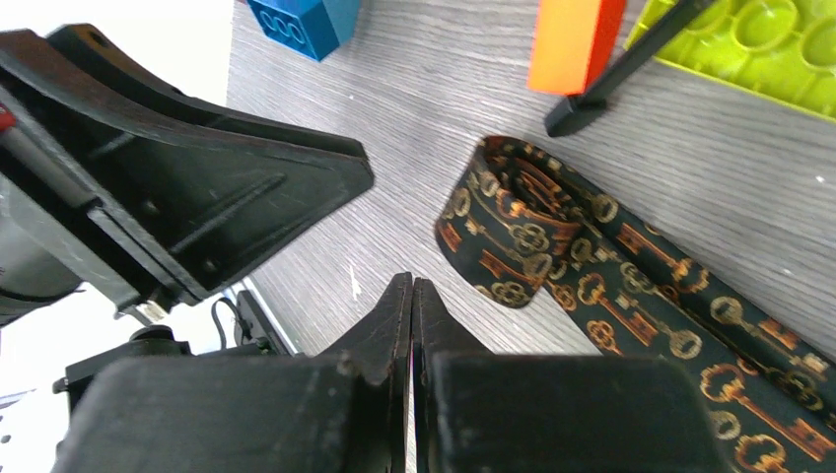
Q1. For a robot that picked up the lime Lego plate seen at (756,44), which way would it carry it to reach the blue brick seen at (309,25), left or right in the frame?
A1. Left

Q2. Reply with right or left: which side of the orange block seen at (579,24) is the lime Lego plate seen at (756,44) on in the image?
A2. Right

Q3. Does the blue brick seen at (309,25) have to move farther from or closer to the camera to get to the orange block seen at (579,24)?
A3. Closer

